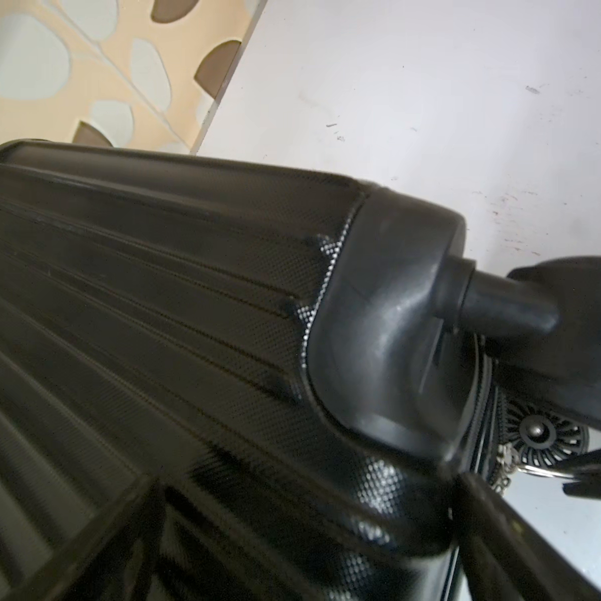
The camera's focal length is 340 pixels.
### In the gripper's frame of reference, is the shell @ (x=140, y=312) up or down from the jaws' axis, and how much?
Move the gripper 1.1 inches up.

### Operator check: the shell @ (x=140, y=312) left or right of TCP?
I'd say left.

